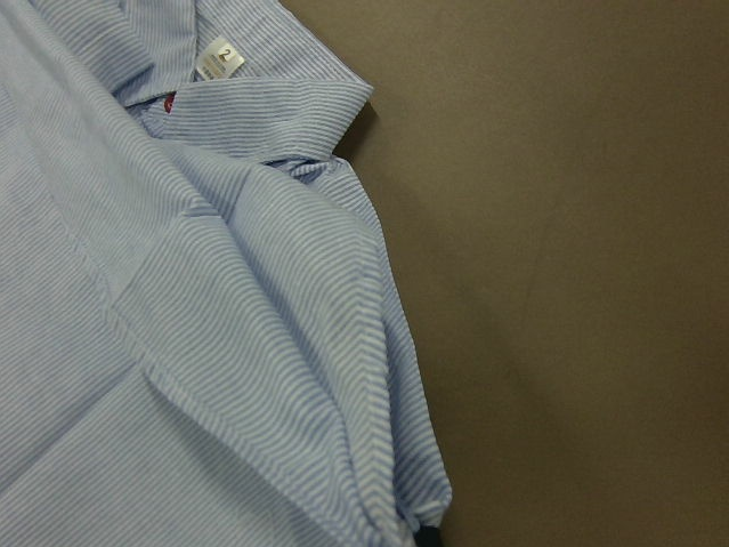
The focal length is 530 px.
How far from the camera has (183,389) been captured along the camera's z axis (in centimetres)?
19.1

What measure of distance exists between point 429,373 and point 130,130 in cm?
16.9

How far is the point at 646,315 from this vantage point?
0.229 metres

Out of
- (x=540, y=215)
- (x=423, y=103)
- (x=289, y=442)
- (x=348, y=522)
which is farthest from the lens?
(x=423, y=103)

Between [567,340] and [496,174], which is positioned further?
[496,174]

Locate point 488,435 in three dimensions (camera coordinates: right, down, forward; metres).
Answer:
(0.055, 0.071, 0.232)

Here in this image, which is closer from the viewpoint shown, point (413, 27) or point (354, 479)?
point (354, 479)

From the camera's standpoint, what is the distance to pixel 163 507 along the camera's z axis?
8.70 inches

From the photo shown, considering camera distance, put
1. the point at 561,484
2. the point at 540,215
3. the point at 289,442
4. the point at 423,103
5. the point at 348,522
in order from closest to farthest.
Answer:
the point at 348,522 < the point at 289,442 < the point at 561,484 < the point at 540,215 < the point at 423,103

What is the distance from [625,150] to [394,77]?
11.9 centimetres

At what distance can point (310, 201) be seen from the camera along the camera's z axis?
202 mm

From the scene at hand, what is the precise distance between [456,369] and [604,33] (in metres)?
0.179

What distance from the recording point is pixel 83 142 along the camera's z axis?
0.234 m

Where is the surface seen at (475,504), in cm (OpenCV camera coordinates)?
(4.8, 9.9, 22.7)

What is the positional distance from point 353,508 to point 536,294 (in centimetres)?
13.5

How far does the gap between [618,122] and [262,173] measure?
0.548 feet

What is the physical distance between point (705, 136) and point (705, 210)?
35 mm

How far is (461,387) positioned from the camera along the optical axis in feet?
0.780

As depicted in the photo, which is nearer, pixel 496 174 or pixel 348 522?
pixel 348 522

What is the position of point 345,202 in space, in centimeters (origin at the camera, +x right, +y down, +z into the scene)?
(-0.9, -3.4, 25.2)

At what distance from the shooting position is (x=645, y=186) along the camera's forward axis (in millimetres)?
240

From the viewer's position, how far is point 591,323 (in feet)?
0.763

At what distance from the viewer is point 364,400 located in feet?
0.523
